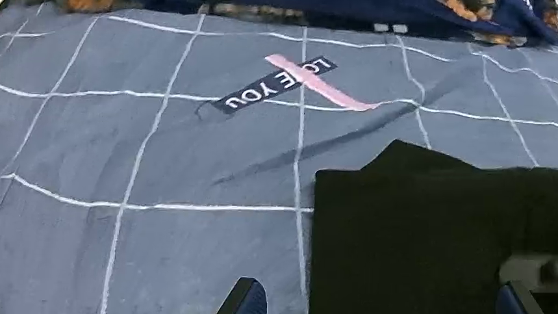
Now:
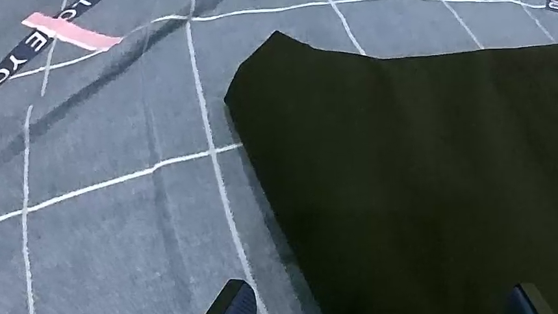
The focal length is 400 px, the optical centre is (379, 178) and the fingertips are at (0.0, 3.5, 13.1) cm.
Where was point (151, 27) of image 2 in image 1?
[396, 104]
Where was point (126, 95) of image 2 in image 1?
[382, 150]
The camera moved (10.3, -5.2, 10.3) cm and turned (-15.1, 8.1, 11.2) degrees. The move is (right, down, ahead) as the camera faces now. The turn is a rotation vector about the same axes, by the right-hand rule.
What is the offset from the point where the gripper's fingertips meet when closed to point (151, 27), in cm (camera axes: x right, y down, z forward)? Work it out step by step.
Same point in image 1: (396, 104)
Lens distortion: too large to triangulate
Depth by eye ~ 23.5 cm
Right of the camera ~ -16.2 cm
Down from the camera ~ -10.7 cm
From the fingertips = (right, down, depth) - fingertips = (-16.2, -10.7, 23.5) - (0.0, 3.5, 13.1) = (-16.2, -14.2, 10.4) cm
Is that point where the fingertips would close? no
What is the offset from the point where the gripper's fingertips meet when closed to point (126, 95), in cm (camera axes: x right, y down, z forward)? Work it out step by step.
Same point in image 1: (382, 150)
Lens distortion: too large to triangulate
Depth by eye ~ 21.1 cm
Right of the camera ~ -15.9 cm
Down from the camera ~ -5.2 cm
From the fingertips = (right, down, depth) - fingertips = (-15.9, -5.2, 21.1) - (0.0, 3.5, 13.1) = (-15.9, -8.7, 8.0) cm
Is that point where the fingertips would close? no
